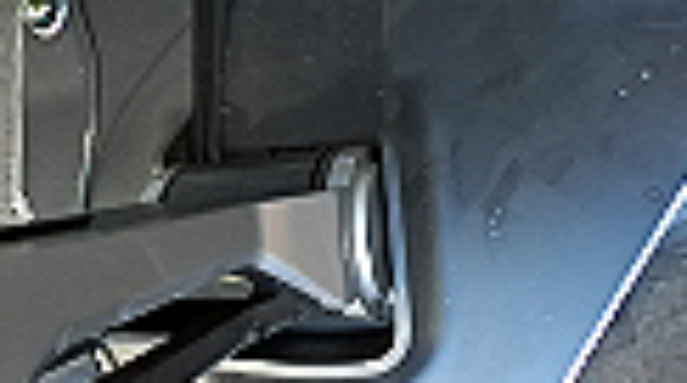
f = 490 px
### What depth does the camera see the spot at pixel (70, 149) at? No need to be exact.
About 52 cm

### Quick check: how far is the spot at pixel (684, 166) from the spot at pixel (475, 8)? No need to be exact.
About 19 cm

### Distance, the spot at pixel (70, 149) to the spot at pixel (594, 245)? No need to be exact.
About 51 cm

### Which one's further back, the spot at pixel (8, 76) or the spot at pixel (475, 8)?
The spot at pixel (8, 76)

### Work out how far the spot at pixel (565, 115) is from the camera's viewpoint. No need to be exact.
About 36 cm

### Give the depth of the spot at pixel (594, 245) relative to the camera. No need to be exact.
About 36 cm

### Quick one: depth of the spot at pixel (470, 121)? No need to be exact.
About 39 cm

